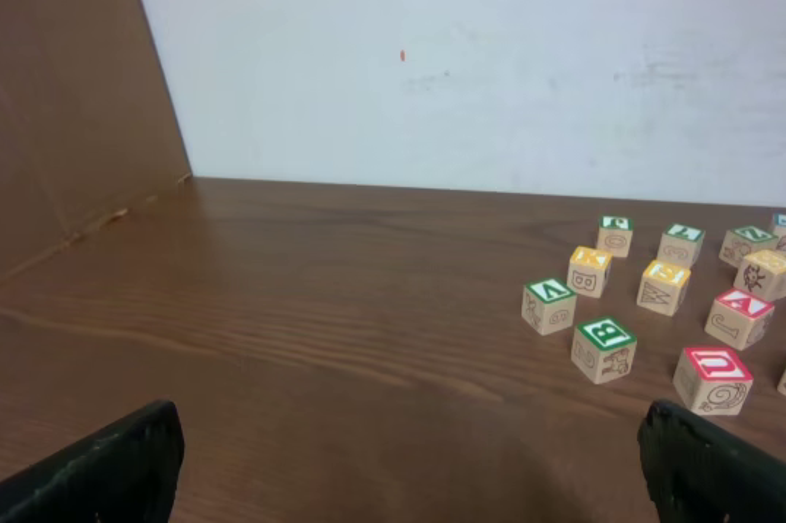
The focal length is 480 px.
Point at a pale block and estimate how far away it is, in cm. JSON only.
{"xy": [602, 339], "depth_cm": 31.8}
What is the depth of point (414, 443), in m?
0.29
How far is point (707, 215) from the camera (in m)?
0.53
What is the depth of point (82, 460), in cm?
6.9
